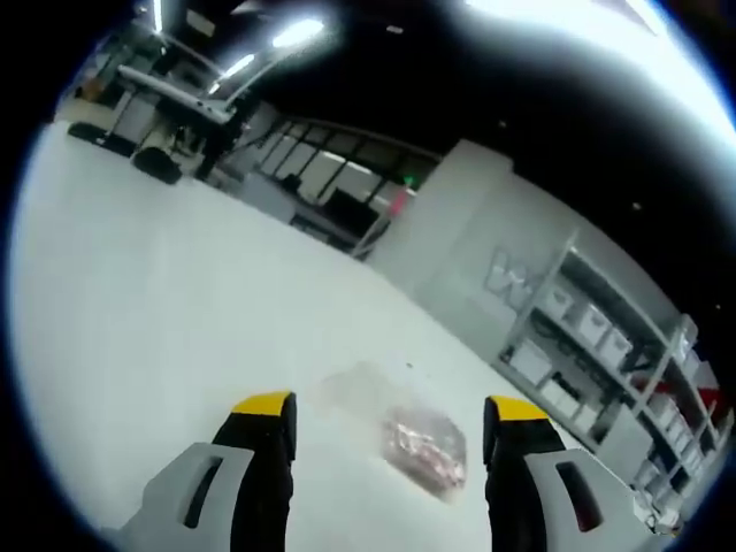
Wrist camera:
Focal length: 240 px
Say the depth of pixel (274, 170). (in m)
4.364 m
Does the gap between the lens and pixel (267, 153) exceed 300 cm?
yes
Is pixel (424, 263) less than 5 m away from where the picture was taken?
yes
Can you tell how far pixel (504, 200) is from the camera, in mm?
2392 mm
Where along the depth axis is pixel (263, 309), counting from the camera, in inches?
7.6 in
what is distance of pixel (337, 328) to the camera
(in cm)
26.9 cm
